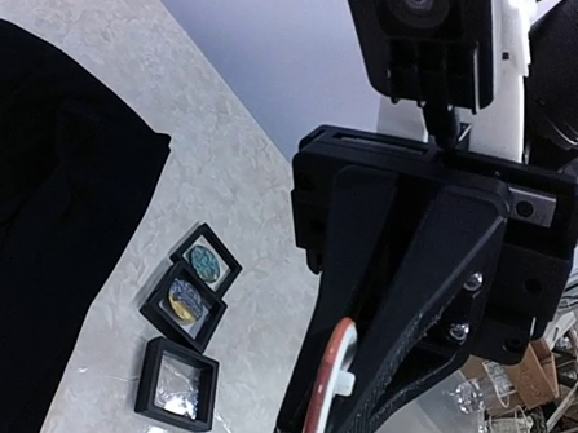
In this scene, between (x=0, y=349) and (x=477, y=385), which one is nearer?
(x=0, y=349)

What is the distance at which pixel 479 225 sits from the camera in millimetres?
113

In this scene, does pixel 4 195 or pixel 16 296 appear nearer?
pixel 16 296

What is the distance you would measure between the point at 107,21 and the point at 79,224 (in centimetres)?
32.4

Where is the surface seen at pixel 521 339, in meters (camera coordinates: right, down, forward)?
(0.080, 0.042, 0.138)

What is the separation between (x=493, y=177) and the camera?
135 millimetres

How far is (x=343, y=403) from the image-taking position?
99mm

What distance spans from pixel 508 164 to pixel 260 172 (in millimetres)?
539

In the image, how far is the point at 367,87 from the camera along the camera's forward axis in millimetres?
692

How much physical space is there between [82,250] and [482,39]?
0.350 metres

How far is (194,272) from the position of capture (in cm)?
44.4

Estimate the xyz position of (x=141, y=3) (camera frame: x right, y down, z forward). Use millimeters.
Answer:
(-223, -325, 615)

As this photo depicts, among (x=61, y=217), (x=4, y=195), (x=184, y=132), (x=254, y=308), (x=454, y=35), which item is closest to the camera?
(x=454, y=35)

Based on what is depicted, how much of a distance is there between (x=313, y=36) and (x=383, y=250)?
631mm

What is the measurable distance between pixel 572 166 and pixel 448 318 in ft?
0.356

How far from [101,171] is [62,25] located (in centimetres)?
21.8

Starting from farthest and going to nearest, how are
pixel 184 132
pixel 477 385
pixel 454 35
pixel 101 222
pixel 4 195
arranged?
pixel 477 385 > pixel 184 132 > pixel 101 222 > pixel 4 195 > pixel 454 35

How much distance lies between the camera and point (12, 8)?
0.412 meters

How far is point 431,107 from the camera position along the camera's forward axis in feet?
0.417

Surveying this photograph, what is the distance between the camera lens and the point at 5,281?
0.290 metres

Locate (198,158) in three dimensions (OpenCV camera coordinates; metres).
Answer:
(-0.114, -0.073, 0.561)

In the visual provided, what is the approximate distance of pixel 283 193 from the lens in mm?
681

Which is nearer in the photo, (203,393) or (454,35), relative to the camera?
(454,35)
